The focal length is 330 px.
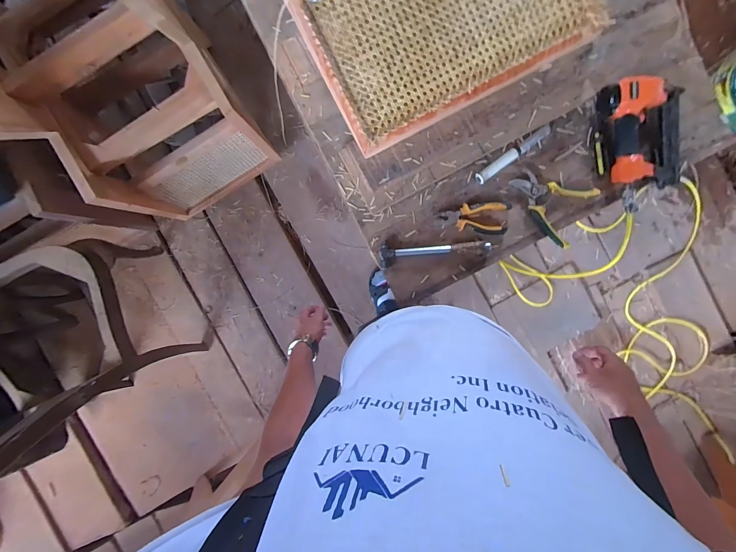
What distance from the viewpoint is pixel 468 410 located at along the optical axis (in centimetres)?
27.6

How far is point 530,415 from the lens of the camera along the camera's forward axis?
0.891 feet

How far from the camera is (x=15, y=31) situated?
37.48 inches

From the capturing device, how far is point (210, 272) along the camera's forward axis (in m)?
1.41

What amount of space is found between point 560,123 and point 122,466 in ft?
6.01

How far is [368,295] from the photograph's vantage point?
55.38 inches

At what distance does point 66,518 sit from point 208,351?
75.0cm

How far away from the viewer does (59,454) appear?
116.7cm

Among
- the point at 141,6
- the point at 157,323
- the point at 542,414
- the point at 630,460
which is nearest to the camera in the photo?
the point at 542,414

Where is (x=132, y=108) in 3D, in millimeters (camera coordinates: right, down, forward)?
(-1045, -746, 1470)

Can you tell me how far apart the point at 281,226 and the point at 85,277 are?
0.68 meters

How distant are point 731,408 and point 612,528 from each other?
201.2 centimetres

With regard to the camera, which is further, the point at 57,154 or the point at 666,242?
the point at 666,242

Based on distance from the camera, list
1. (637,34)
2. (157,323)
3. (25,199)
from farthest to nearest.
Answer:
(157,323)
(25,199)
(637,34)

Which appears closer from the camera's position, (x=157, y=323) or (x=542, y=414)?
(x=542, y=414)

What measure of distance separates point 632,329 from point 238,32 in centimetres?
217.4

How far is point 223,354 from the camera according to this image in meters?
1.37

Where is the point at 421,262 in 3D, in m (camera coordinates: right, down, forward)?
(0.117, -0.031, 0.730)

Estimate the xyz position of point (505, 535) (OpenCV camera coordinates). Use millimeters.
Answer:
(76, 143, 182)

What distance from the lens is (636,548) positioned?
0.18 meters

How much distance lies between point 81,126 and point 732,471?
2.87 metres

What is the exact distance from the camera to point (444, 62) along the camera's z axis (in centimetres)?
60.3

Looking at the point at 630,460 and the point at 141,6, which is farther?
the point at 141,6
